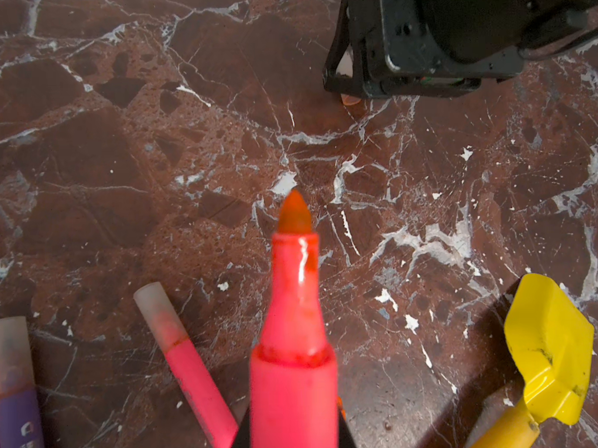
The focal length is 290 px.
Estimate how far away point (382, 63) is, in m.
0.131
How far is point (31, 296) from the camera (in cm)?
16.4
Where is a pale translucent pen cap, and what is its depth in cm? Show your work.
Location: (150, 297)
Opposite edges: (144, 286), (175, 344)
Size in the image = sqrt((175 - 144)^2 + (344 - 286)^2) = 66 px
True size ≈ 3.5 cm
Distance = focal length * true size / size in the image = 290 * 3.5 / 66 = 15.4 cm
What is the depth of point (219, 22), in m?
0.235
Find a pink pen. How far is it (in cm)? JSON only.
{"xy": [216, 420], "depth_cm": 15.4}
